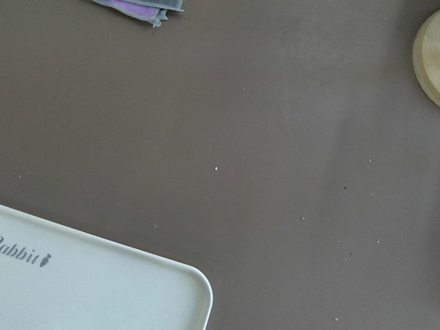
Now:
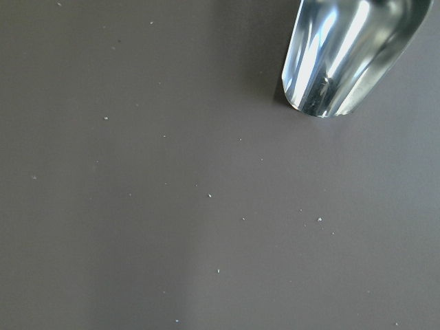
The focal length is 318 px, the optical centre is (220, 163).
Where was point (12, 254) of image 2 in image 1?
out of view
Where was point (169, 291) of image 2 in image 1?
out of view
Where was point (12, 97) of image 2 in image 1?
[258, 291]
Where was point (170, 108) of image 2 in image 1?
[390, 316]
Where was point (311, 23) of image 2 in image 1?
out of view
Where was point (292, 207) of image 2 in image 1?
out of view
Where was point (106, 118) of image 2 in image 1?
[336, 318]
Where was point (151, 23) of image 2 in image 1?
[377, 241]
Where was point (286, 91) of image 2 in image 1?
out of view
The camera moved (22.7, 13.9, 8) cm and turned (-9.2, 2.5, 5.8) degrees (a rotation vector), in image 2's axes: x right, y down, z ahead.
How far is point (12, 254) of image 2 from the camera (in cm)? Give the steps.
Match in image 1: out of view, so can't triangulate
Estimated depth: about 29.1 cm
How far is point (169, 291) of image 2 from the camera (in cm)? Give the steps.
Match in image 1: out of view, so can't triangulate
Estimated depth: about 29.3 cm
